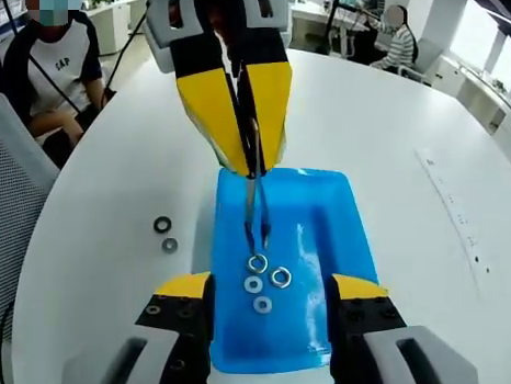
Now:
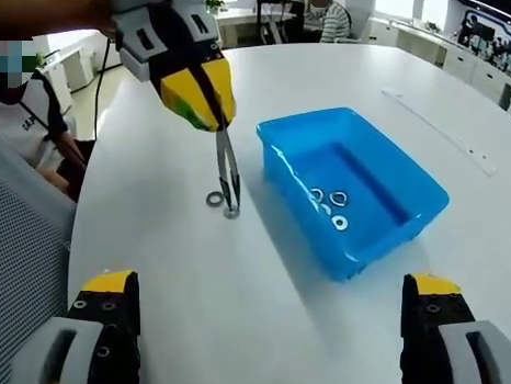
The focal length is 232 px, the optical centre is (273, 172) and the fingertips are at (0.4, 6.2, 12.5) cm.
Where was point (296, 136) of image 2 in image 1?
[281, 188]
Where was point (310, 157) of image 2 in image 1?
[285, 214]
